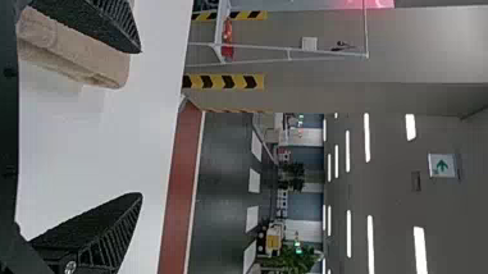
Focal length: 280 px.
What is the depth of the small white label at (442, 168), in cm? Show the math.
True span ≈ 23.3 cm
Endpoints: (442, 154), (442, 177)
Apparent span = 177 - 154 = 23 px
Distance = focal length * true span / apparent span = 280 * 23.3 / 23 = 283.7 cm
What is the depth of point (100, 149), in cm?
39.9
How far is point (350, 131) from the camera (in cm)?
809.1
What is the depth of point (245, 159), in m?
6.004
